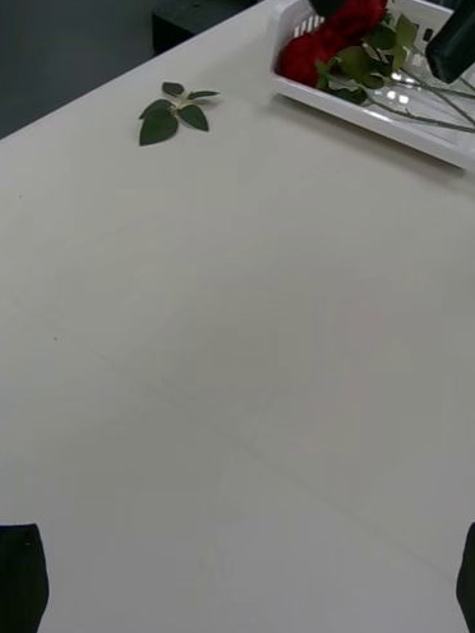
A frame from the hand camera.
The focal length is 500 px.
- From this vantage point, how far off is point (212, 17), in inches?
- 86.3 inches
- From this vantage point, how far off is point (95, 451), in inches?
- 15.7 inches
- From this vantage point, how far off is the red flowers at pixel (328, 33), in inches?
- 29.5 inches
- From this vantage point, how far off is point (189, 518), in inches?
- 14.8 inches
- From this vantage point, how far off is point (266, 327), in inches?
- 19.2 inches
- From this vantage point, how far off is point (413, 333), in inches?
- 19.8 inches
